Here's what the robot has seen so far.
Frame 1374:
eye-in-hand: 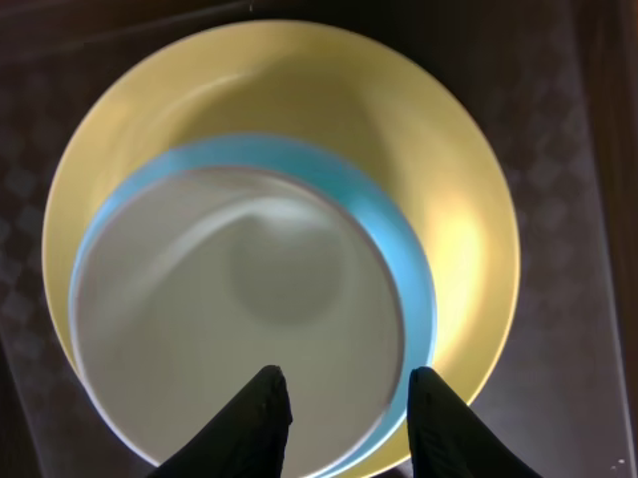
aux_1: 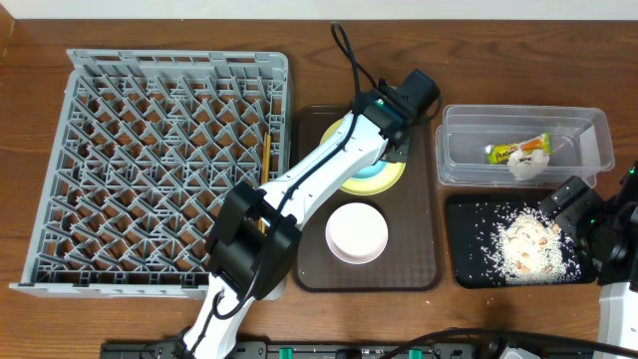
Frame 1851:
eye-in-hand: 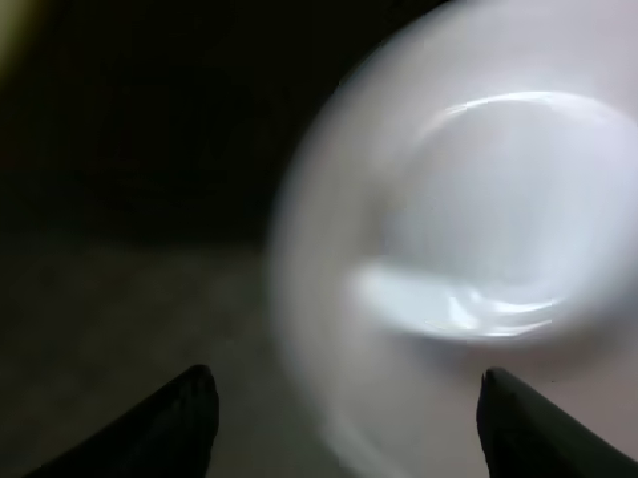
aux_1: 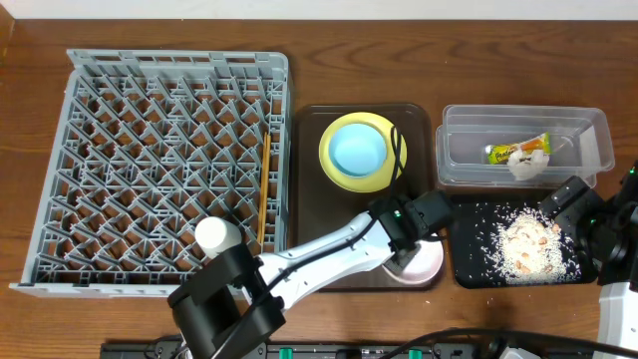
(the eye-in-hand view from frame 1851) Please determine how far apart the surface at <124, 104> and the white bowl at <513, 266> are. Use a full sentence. The straight-line distance between the surface at <124, 104> and the white bowl at <513, 266> is 5.1 inches.
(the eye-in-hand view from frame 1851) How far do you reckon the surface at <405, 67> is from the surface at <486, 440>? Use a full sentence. Going straight from the surface at <405, 67> to the surface at <486, 440> covers 3.8 inches.
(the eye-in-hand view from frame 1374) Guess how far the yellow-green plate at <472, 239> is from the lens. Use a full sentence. The yellow-green plate at <472, 239> sits 6.7 inches from the camera.
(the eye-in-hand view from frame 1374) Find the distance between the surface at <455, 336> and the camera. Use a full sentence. Seen from the camera, the surface at <455, 336> lies at a depth of 6.9 inches.
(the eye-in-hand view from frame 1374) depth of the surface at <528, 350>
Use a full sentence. The distance between the camera and the surface at <528, 350> comes out to 7.3 inches.
